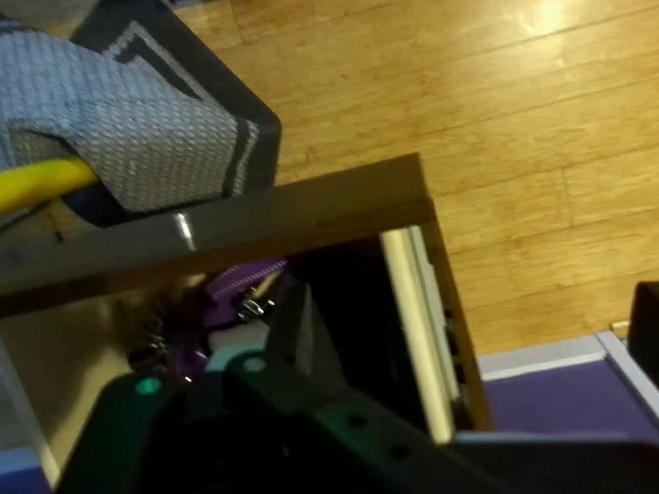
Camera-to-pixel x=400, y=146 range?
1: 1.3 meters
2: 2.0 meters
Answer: 1
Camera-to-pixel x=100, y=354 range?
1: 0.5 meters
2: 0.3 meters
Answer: 1
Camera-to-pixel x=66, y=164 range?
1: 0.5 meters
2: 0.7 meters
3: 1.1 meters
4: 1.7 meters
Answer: 3
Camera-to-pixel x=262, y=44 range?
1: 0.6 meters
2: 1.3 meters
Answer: 2
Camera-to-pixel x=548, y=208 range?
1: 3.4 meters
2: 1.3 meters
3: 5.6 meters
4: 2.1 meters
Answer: 2
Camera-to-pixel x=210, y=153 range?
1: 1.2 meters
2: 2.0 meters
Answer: 1
